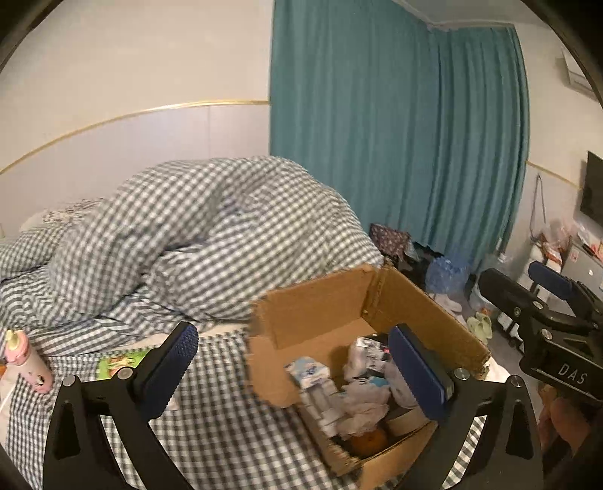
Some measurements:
| depth to the point at (424, 325) (mm) | 336 |
| the checked bedding at (211, 434) camera range (mm) | 271 |
| the point at (336, 289) z distance from camera (mm) | 411 |
| the checked bedding at (211, 434) / the point at (369, 138) distance (mm) | 1824 |
| the point at (481, 332) distance from viewpoint (mm) | 1097 |
